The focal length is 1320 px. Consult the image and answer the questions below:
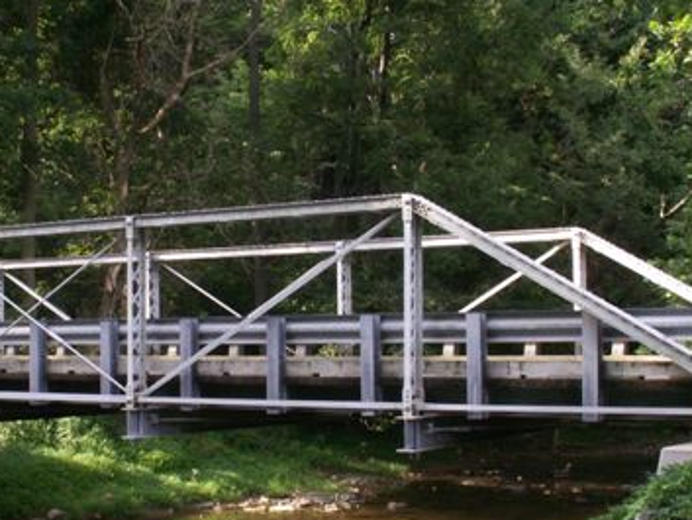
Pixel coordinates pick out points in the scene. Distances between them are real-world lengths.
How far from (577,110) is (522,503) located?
14296mm

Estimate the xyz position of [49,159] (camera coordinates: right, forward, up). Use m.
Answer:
(-8.20, 36.03, 2.77)

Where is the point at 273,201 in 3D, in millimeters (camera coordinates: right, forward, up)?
(-2066, 37434, 1672)

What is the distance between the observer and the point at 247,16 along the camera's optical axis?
37309 mm

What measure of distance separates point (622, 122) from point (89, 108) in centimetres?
1611

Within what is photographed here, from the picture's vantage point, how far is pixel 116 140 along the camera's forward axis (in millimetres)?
35628

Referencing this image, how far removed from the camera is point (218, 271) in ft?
125

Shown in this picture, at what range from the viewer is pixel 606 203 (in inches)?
1565

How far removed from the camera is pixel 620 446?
44.3 metres

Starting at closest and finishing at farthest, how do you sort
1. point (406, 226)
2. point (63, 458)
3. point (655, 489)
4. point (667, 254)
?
point (655, 489)
point (406, 226)
point (63, 458)
point (667, 254)

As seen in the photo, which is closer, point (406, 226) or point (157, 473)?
point (406, 226)

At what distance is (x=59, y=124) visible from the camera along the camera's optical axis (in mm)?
36490

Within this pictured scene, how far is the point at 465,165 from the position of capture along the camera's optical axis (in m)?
36.8

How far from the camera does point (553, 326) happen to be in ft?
51.2

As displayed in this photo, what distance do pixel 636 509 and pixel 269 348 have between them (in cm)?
623

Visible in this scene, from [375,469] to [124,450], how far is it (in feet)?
26.1

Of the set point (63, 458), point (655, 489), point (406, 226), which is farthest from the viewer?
point (63, 458)

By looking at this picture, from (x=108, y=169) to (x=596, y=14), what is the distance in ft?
53.8

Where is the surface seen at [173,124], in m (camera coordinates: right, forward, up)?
(-4.84, 36.75, 3.80)

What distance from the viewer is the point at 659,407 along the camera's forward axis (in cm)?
1539

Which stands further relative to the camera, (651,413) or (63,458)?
(63,458)

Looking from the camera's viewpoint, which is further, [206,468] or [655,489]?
[206,468]

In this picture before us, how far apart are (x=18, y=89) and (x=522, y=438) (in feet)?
68.8
